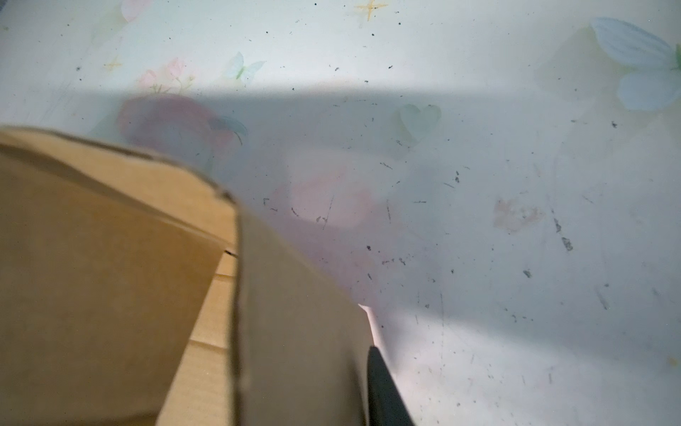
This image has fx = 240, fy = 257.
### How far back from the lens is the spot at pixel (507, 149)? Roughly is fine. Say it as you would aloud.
nineteen centimetres

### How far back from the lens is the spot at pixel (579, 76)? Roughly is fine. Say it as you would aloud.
nineteen centimetres

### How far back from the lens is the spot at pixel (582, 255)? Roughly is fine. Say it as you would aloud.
sixteen centimetres

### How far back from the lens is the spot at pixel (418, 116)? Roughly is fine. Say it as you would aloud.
twenty-one centimetres

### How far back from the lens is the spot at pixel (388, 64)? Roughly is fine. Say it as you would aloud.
twenty-three centimetres

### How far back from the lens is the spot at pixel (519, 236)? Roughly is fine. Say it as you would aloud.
seventeen centimetres

